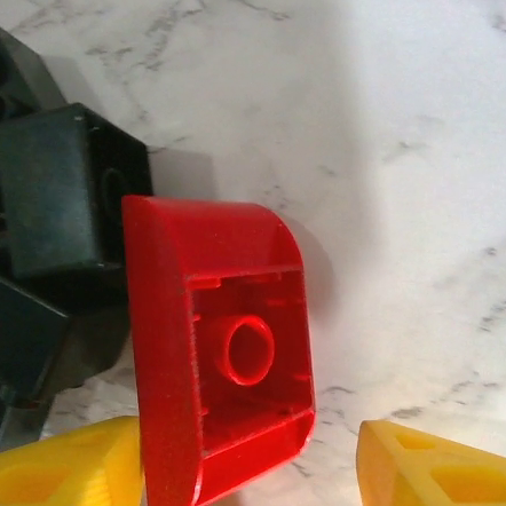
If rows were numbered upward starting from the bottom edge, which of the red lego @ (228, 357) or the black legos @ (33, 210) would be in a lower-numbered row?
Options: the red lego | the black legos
the red lego
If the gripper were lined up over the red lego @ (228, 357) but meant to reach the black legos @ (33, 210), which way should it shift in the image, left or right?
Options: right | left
left
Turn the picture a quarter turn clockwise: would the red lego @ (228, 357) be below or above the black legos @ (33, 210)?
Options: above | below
below
